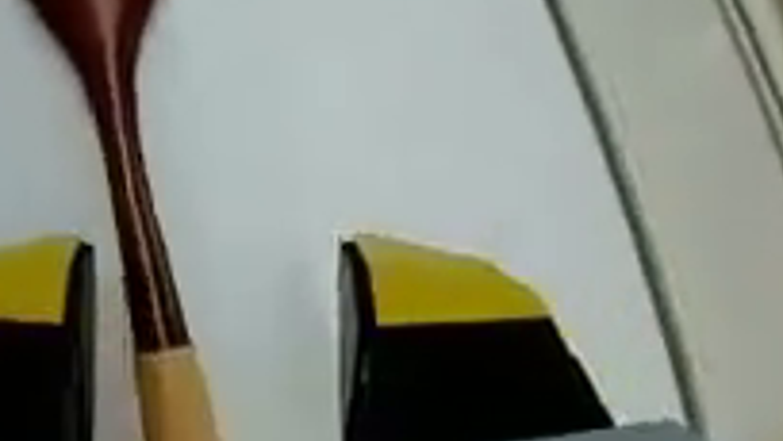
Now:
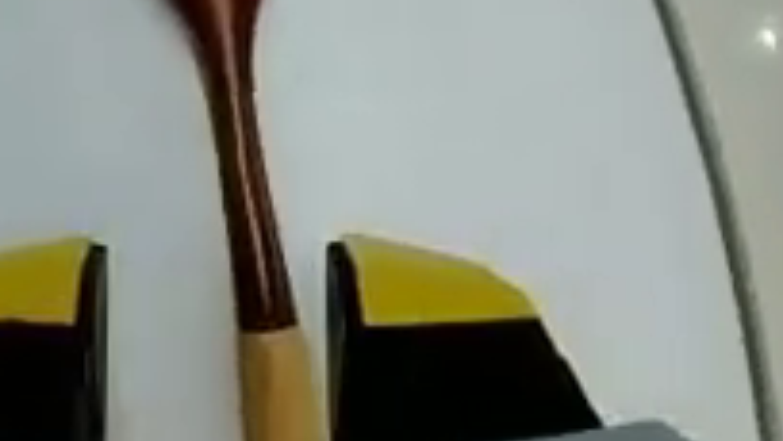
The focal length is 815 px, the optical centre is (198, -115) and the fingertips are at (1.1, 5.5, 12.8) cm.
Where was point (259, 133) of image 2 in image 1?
[144, 159]
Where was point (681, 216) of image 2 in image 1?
[585, 219]
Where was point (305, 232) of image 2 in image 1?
[199, 252]
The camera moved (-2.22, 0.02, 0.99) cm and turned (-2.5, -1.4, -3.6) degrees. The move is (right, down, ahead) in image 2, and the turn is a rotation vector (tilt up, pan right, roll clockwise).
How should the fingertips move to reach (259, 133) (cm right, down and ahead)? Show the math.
In image 1: (144, 159)
Lens distortion: small
With the camera's turn undone = (144, 159) rotated by (2.5, 1.4, 3.6) degrees = (149, 116)
Shift in x = 149 − 259 = -110 px
Pixels from centre = 149 − 198 = -49 px
Depth = (focal length × move right − pixels from centre × move ahead) / shift = (815 × (-2.22) − (-49) × 0.99) / (-110) = (-1809.3 − (-48.51)) / (-110) = -1760.79 / (-110) = 16.0 cm
Right of the camera ≈ 1.2 cm
Down from the camera ≈ 5.1 cm
Offset = (right, down, depth) − fingertips = (1.2, 5.1, 16.0) − (1.1, 5.5, 12.8) = (0.1, -0.4, 3.2) cm
Between the fingers? no
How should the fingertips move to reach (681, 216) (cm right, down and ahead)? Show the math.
In image 1: (585, 219)
Lens distortion: too large to triangulate
Estimated depth ≈ 15.1 cm
Right of the camera ≈ 11.0 cm
Down from the camera ≈ 7.6 cm
Offset = (right, down, depth) − fingertips = (11.0, 7.6, 15.1) − (1.1, 5.5, 12.8) = (9.9, 2.1, 2.3) cm
Between the fingers? no
